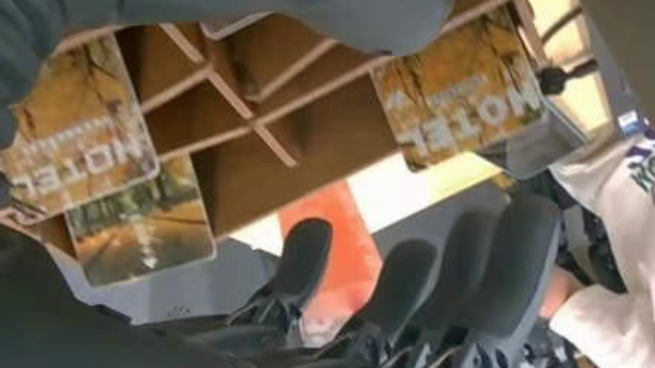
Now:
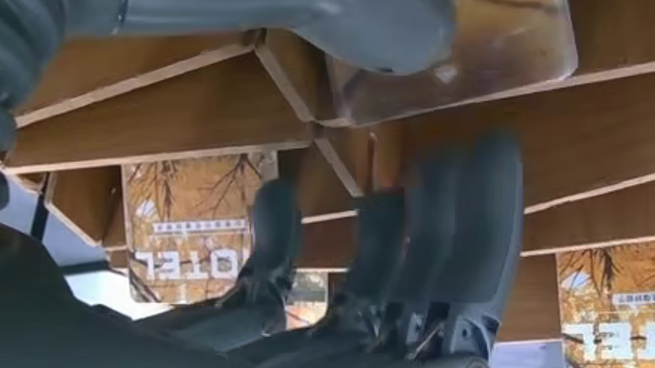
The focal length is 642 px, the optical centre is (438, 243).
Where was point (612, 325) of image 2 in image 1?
[432, 122]
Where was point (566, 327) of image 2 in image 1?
[399, 137]
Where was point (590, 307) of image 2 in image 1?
[411, 115]
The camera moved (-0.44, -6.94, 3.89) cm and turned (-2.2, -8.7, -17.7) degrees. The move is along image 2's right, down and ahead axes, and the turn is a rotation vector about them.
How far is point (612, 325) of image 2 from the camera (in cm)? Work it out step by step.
In image 1: (432, 122)
Lens distortion: small
Corrected for the turn = (432, 122) rotated by (2.2, 8.7, 17.7) degrees = (571, 114)
Parallax in y = 114 − 325 = -211 px
Pixels from centre = 114 − 243 = -129 px
Depth = (focal length × move down − pixels from centre × move ahead) ÷ parallax = (642 × (-6.94) − (-129) × 3.89) ÷ (-211) = (-4455.48 − (-501.81)) ÷ (-211) = -3953.67 ÷ (-211) = 18.7 cm
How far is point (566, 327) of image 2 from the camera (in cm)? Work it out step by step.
In image 1: (399, 137)
Lens distortion: small
Corrected for the turn = (399, 137) rotated by (2.2, 8.7, 17.7) degrees = (534, 119)
Parallax in y = 119 − 327 = -208 px
Pixels from centre = 119 − 243 = -124 px
Depth = (focal length × move down − pixels from centre × move ahead) ÷ parallax = (642 × (-6.94) − (-124) × 3.89) ÷ (-208) = (-4455.48 − (-482.36)) ÷ (-208) = -3973.12 ÷ (-208) = 19.1 cm
